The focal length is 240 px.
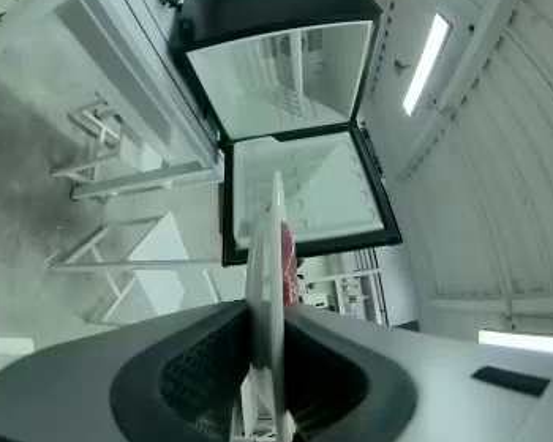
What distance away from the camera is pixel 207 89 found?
0.552m

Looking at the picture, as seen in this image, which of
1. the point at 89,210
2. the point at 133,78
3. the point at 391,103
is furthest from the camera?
the point at 391,103

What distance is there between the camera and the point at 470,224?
224.4 cm

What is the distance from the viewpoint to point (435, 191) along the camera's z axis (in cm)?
282.4

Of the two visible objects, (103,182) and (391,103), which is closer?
(103,182)

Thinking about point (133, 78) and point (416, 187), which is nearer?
point (133, 78)

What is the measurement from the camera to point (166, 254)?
3.291 feet

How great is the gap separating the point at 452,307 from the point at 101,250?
133.83 inches

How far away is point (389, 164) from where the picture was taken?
145.74 inches

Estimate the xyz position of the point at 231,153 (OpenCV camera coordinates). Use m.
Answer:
(-0.140, -0.208, 0.715)

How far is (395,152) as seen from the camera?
3.660 meters

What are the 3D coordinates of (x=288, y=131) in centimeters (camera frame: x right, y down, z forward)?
(4.2, -29.4, 75.3)

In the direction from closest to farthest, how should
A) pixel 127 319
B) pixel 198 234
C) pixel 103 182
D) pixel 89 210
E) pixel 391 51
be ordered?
pixel 103 182, pixel 89 210, pixel 127 319, pixel 198 234, pixel 391 51

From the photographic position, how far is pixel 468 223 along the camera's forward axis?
226.6 cm

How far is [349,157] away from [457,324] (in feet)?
10.522

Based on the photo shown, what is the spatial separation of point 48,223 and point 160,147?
0.634m

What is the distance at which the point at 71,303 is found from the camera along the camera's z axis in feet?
2.816

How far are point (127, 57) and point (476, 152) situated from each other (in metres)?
2.778

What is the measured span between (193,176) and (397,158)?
146.12 inches

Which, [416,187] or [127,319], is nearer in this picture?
[127,319]

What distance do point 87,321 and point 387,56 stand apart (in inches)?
178.35

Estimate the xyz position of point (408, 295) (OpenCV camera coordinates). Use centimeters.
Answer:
(210.5, 124.7, 362.6)

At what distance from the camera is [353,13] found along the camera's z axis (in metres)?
0.373
